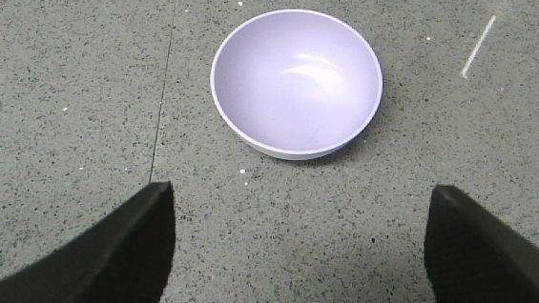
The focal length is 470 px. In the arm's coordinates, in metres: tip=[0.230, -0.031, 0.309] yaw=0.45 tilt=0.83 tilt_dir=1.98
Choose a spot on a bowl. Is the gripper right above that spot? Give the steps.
Bowl: pixel (296, 76)
Where the gripper would land: (282, 294)
Gap right in the image ≈ 0.007 m
Gap up in the image ≈ 0.176 m
Image right, in the arm's axes = (cos(yaw), sin(yaw)) = (cos(0.45), sin(0.45)) = (0.900, 0.435)
Image up, in the arm's axes = (-sin(yaw), cos(yaw)) = (-0.435, 0.900)
Move = gap right * image right + gap up * image up = 0.007 * (0.900, 0.435) + 0.176 * (-0.435, 0.900) = (-0.070, 0.161) m
New position = tip + move = (0.230, -0.031) + (-0.070, 0.161) = (0.160, 0.130) m
Distance to move = sqrt((-0.070)^2 + 0.161^2) = 0.176 m
Lined up (within 0.02 m)? 0.176 >= 0.02, so no
